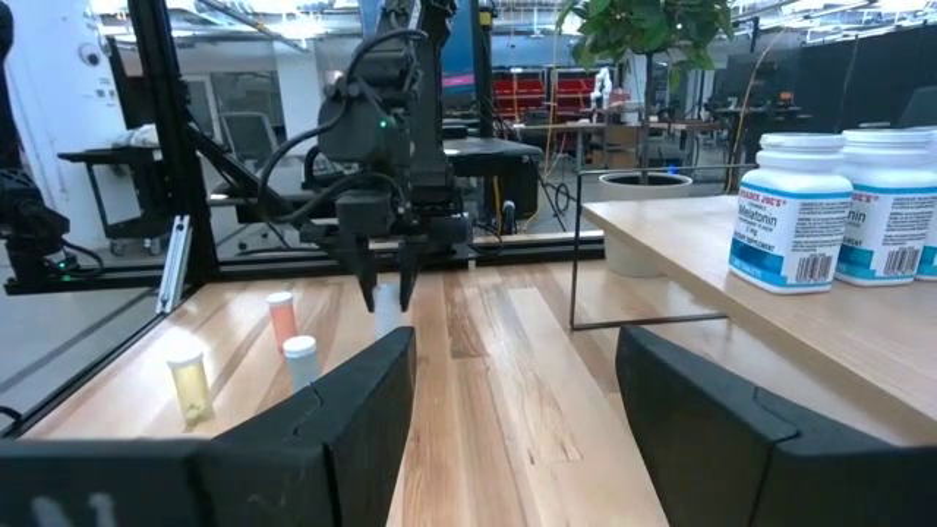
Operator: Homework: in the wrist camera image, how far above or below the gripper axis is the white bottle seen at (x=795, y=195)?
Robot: 0.005 meters up
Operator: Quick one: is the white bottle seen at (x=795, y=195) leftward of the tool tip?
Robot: no
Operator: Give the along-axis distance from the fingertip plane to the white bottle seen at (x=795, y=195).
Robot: about 0.143 meters
